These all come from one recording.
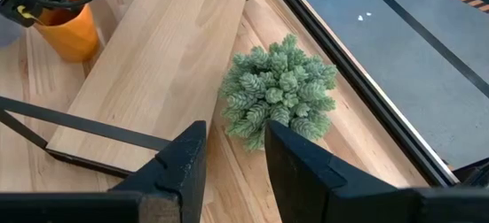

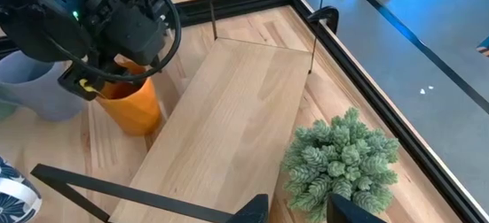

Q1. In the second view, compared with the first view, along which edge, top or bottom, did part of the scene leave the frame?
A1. bottom

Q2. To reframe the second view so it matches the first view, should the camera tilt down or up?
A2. down

